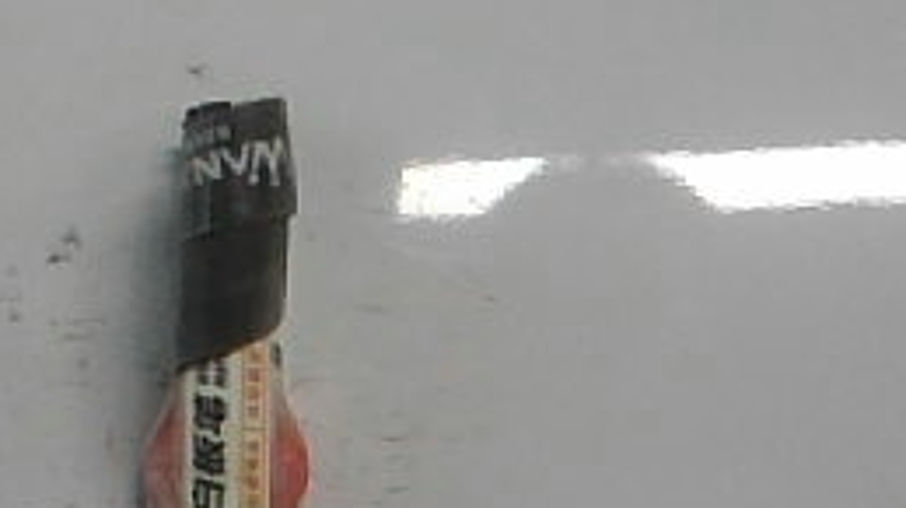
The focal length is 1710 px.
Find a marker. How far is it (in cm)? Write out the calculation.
Position in the image: (225, 467)
Edge pixels: (148, 497), (302, 497)
Size in the image = 302 − 148 = 154 px
Real size ≈ 2.8 cm
Distance = focal length × real size ÷ size in the image = 1710 × 2.8 ÷ 154 = 31.1 cm
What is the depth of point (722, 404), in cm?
32.0
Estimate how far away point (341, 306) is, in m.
0.32
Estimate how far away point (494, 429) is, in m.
0.32
